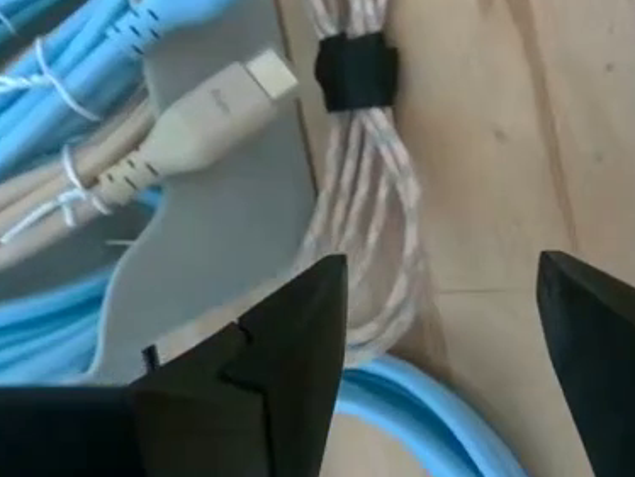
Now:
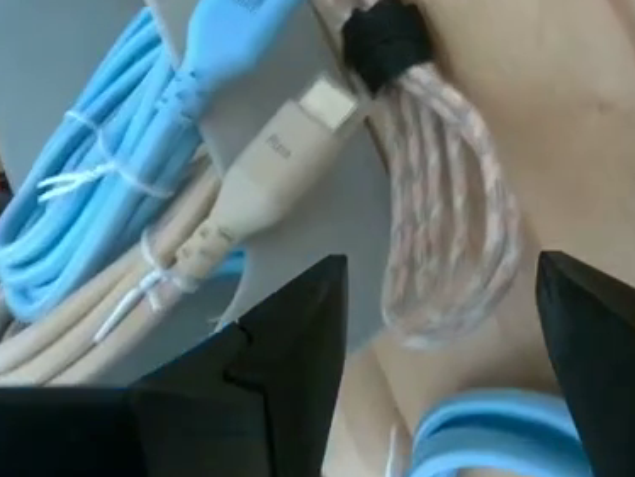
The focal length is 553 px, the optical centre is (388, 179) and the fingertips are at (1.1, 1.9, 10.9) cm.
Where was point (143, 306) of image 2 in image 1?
[56, 219]
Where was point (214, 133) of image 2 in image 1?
[157, 72]
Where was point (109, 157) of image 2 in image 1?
[46, 69]
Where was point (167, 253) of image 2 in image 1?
[89, 174]
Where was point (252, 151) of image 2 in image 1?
[192, 99]
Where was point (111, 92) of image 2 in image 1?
out of view
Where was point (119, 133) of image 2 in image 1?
[59, 47]
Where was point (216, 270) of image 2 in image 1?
[134, 199]
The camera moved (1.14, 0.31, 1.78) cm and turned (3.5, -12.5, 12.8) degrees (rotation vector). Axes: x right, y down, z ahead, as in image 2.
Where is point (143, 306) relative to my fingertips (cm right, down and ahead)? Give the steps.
Match in image 1: (56, 219)
Lens distortion: small
Without the rotation = (56, 219) rotated by (-3.5, 12.5, -12.8) degrees = (219, 301)
Shift in x = 219 - 143 = 76 px
Pixels from centre = 219 - 388 = -169 px
Depth = (focal length * move right - pixels from centre * move ahead) / shift = (553 * 1.14 - (-169) * 1.78) / 76 = (630.42 - (-300.82)) / 76 = 931.24 / 76 = 12.3 cm
Right of the camera = (x - centre x) * depth / focal length = (143 - 388) * 12.3 / 553 = -5.4 cm
Down from the camera = (y - centre y) * depth / focal length = (306 - 179) * 12.3 / 553 = 2.8 cm
Offset = (right, down, depth) - fingertips = (-5.4, 2.8, 12.3) - (1.1, 1.9, 10.9) = (-6.5, 0.9, 1.4) cm
Between the fingers? no
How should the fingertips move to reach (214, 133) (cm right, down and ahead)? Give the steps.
Match in image 1: (157, 72)
Lens distortion: small
Without the rotation = (157, 72) rotated by (-3.5, 12.5, -12.8) degrees = (276, 149)
Shift in x = 276 - 214 = 62 px
Pixels from centre = 276 - 388 = -112 px
Depth = (focal length * move right - pixels from centre * move ahead) / shift = (553 * 1.14 - (-112) * 1.78) / 62 = (630.42 - (-199.36)) / 62 = 829.78 / 62 = 13.4 cm
Right of the camera = (x - centre x) * depth / focal length = (214 - 388) * 13.4 / 553 = -4.2 cm
Down from the camera = (y - centre y) * depth / focal length = (133 - 179) * 13.4 / 553 = -1.1 cm
Offset = (right, down, depth) - fingertips = (-4.2, -1.1, 13.4) - (1.1, 1.9, 10.9) = (-5.3, -3.0, 2.5) cm
Between the fingers? no
